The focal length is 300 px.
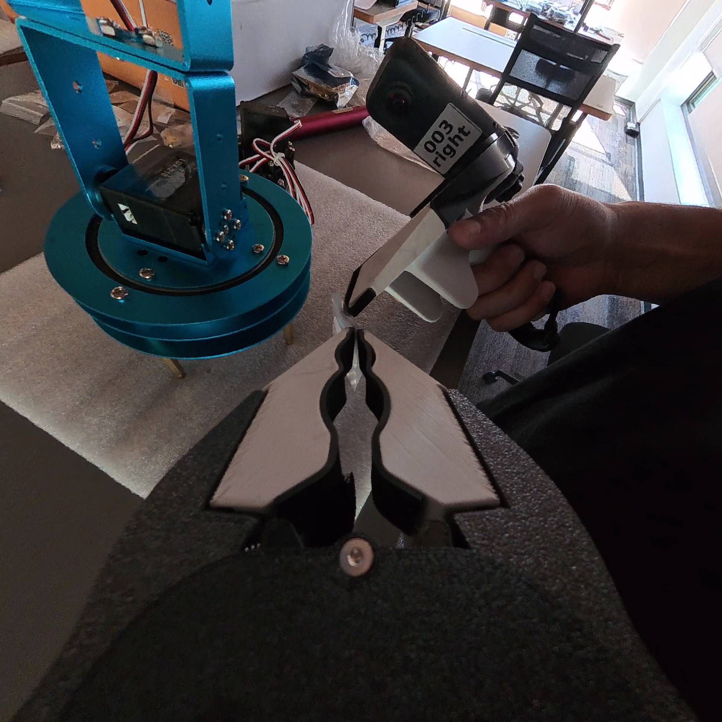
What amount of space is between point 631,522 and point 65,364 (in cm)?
31.4

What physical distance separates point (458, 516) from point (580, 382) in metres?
0.222

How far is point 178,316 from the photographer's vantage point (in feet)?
0.420

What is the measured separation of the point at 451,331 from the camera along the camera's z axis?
0.807 ft

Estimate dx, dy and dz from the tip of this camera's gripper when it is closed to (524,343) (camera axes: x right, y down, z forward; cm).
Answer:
(12.8, 0.1, 8.3)

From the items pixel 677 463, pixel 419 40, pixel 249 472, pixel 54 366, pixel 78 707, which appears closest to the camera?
pixel 78 707

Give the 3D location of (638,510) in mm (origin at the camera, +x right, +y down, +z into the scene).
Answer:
(130, 70, 142)

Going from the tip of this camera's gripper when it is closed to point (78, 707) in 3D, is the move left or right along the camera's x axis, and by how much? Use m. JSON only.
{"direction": "left", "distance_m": 0.035}

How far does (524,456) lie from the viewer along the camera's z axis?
0.075 meters

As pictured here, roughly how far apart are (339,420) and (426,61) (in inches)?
8.91

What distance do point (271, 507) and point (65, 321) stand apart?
0.729 ft

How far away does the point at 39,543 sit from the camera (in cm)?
14.2

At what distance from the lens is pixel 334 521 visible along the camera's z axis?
16.3 cm

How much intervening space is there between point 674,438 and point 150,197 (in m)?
0.264

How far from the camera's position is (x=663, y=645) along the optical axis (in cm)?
11.6

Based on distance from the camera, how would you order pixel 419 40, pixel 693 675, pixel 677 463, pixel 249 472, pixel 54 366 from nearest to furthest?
pixel 249 472 < pixel 693 675 < pixel 677 463 < pixel 54 366 < pixel 419 40

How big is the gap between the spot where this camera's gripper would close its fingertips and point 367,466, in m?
0.083

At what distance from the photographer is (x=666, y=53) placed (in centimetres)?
378.5

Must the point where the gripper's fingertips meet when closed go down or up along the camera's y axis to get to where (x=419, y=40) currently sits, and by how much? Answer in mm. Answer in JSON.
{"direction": "up", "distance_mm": 1817}

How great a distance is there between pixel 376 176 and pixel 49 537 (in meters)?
0.390

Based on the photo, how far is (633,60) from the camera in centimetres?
399.8

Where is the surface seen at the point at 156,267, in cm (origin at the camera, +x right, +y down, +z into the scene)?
(-9.4, -4.3, 13.9)

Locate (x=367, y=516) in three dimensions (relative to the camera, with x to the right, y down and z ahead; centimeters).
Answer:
(0.4, 8.7, 17.0)

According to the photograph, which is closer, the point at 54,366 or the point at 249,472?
the point at 249,472

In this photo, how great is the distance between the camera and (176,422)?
0.175 m

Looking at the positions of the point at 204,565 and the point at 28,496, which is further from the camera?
the point at 28,496

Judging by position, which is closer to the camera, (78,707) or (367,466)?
(78,707)
